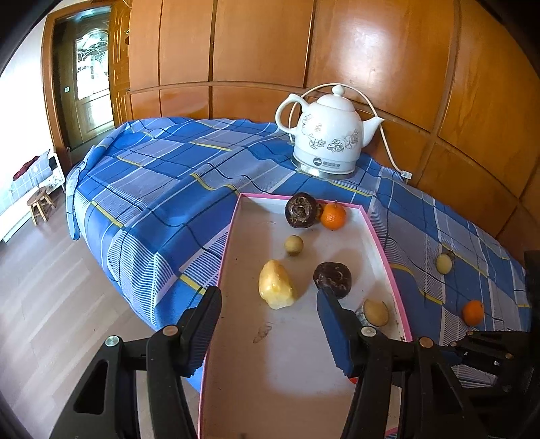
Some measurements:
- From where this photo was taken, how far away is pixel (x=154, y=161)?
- about 433mm
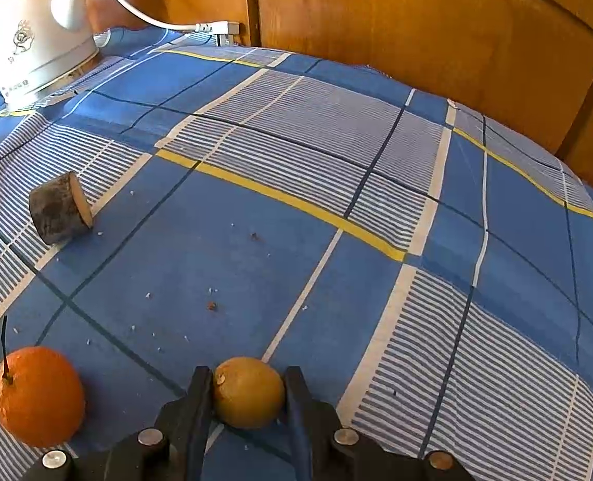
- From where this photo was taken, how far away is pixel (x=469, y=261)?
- about 158mm
